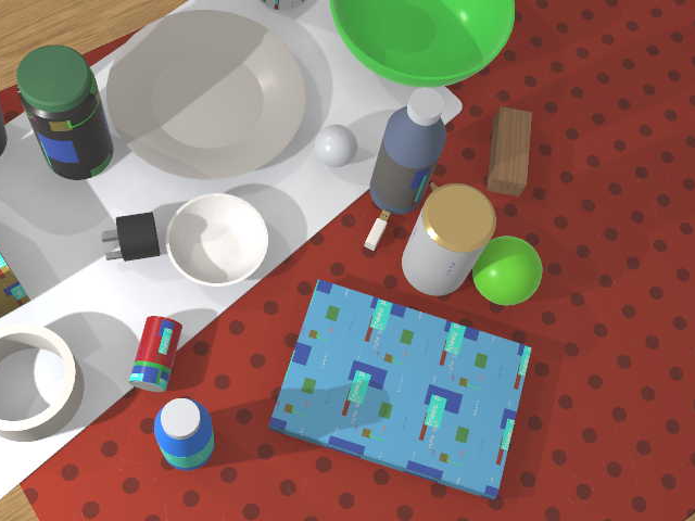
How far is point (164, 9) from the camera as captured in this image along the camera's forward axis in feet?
6.367

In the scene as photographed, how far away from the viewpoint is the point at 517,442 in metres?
0.867

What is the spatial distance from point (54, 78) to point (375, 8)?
1.237 feet

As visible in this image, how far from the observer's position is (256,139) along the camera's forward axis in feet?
3.090

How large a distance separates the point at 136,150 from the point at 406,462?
1.294 ft

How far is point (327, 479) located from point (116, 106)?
417 mm

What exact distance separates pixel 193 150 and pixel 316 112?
134 millimetres

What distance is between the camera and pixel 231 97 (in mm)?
962

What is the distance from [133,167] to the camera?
92.6 cm

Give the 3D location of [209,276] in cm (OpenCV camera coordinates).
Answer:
(-13.0, 1.5, 88.4)

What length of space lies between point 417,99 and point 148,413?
14.41 inches

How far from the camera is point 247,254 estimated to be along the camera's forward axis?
0.899 meters

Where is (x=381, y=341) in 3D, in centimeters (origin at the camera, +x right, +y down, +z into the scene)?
(3.2, 7.5, 86.8)

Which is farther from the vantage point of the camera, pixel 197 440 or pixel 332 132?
pixel 332 132

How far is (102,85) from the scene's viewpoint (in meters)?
0.956

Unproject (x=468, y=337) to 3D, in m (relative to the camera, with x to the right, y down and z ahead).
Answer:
(0.114, 0.072, 0.879)

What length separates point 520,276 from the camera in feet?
2.824

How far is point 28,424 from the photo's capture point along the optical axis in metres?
0.779

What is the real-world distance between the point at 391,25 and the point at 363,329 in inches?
13.91
